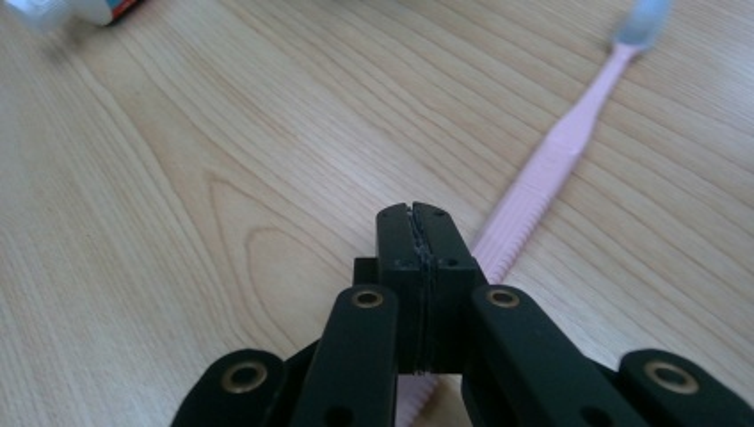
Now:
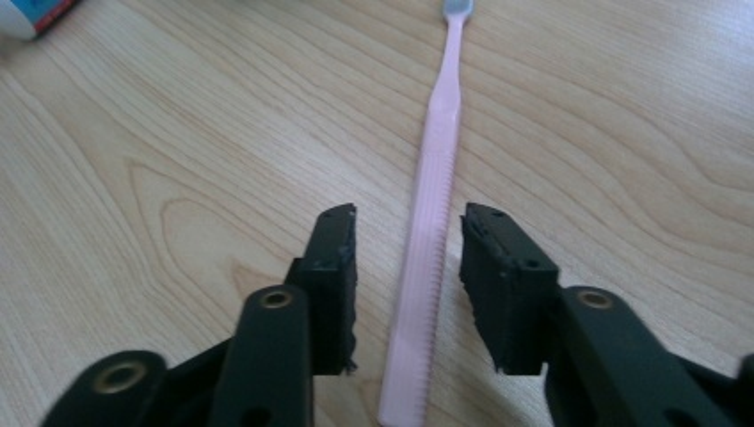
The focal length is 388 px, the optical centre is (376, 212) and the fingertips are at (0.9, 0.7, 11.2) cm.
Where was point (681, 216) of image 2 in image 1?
out of view
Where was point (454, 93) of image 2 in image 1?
[583, 129]
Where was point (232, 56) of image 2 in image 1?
[328, 63]
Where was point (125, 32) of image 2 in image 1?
[207, 26]
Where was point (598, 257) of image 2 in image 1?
out of view
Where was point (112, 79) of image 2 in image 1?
[192, 76]
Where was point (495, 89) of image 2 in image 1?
[648, 133]
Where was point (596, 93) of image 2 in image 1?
out of view
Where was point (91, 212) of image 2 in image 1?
[165, 232]
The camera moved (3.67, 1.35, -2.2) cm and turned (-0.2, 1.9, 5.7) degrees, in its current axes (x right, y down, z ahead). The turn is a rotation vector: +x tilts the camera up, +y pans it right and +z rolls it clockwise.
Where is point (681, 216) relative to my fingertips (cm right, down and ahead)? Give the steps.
Same point in image 1: out of view, so can't triangulate
Depth ≈ 12.1 cm
Right of the camera = (x - centre x) × depth / focal length = (681 - 376) × 12.1 / 388 = 9.5 cm
Down from the camera = (y - centre y) × depth / focal length = (216 - 212) × 12.1 / 388 = 0.1 cm
Offset = (right, down, depth) - fingertips = (9.5, 0.1, 12.1) - (0.9, 0.7, 11.2) = (8.6, -0.6, 0.9) cm
Between the fingers? no
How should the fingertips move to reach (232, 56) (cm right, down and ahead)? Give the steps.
Same point in image 1: (328, 63)
Lens distortion: small
Corrected for the turn = (328, 63) rotated by (0.2, -1.9, -5.7) degrees = (300, 67)
Parallax in x = 300 - 232 = 68 px
Pixels from centre = 300 - 376 = -76 px
Depth = (focal length × move right - pixels from centre × move ahead) / parallax = (388 × 3.67 - (-76) × (-2.2)) / 68 = (1423.96 - 167.2) / 68 = 1256.76 / 68 = 18.5 cm
Right of the camera = (x - centre x) × depth / focal length = (232 - 376) × 18.5 / 388 = -6.9 cm
Down from the camera = (y - centre y) × depth / focal length = (56 - 212) × 18.5 / 388 = -7.4 cm
Offset = (right, down, depth) - fingertips = (-6.9, -7.4, 18.5) - (0.9, 0.7, 11.2) = (-7.8, -8.1, 7.3) cm
Between the fingers? no
